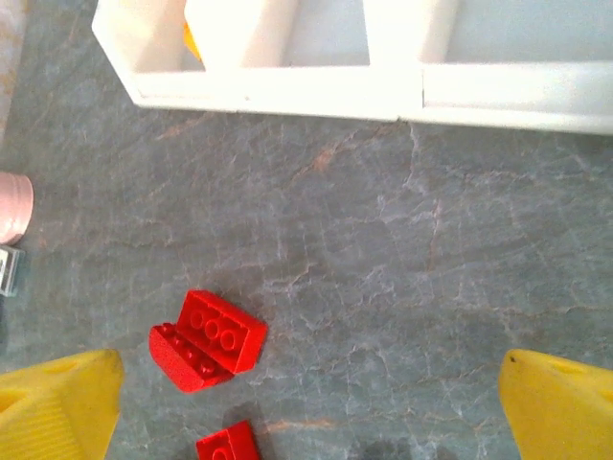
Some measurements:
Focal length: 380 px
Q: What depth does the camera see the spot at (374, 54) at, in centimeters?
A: 18.1 centimeters
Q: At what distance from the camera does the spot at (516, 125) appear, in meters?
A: 0.170 meters
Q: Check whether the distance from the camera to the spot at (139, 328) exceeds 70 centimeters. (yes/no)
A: No
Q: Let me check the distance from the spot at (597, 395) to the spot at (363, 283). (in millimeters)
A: 160 millimeters
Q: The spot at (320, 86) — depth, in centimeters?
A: 21.4 centimeters
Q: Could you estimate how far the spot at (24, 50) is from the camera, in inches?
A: 21.5 inches
